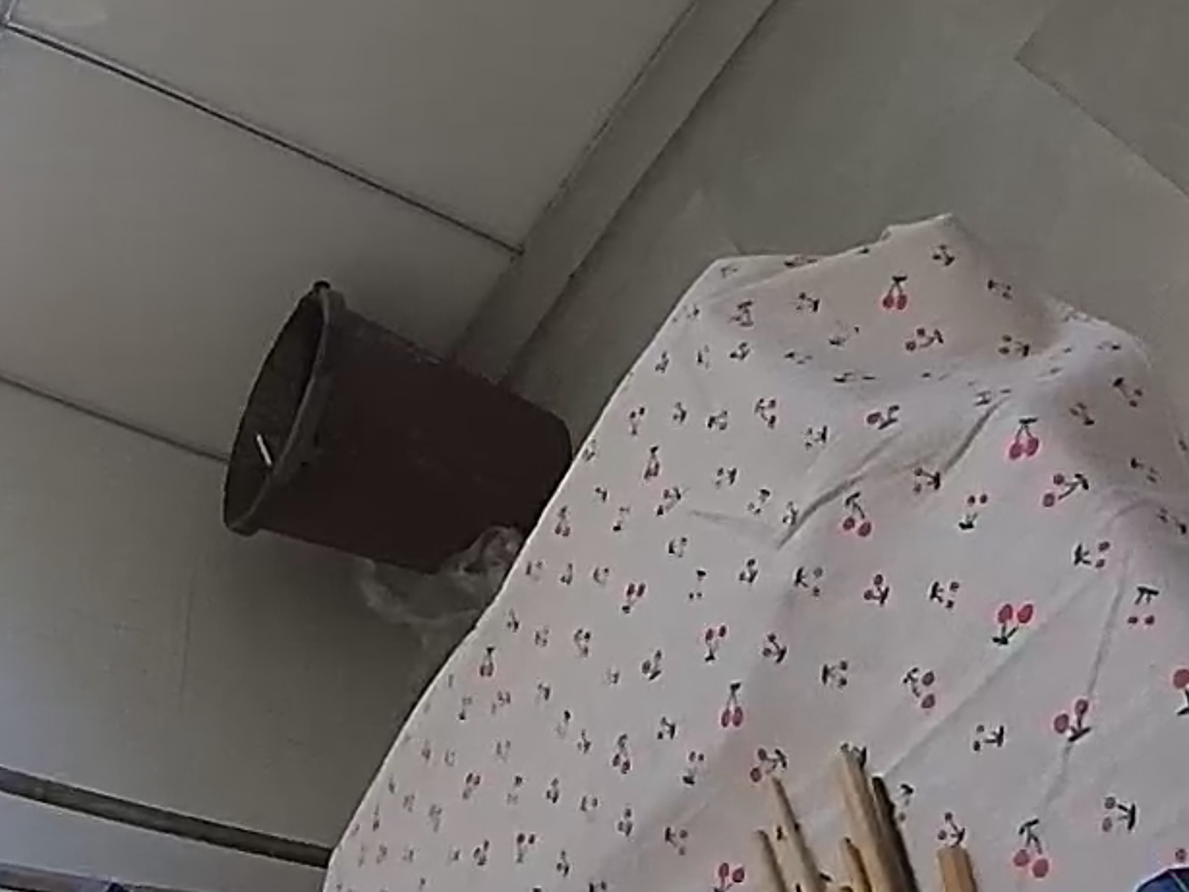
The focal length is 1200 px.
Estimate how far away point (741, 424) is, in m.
0.523
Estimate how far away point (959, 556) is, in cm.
40.4
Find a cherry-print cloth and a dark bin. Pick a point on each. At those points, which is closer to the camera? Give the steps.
Cherry-print cloth: at (884, 502), depth ≈ 44.1 cm
Dark bin: at (379, 449), depth ≈ 110.4 cm
Depths: 44.1 < 110.4
Answer: cherry-print cloth
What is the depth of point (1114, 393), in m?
0.415
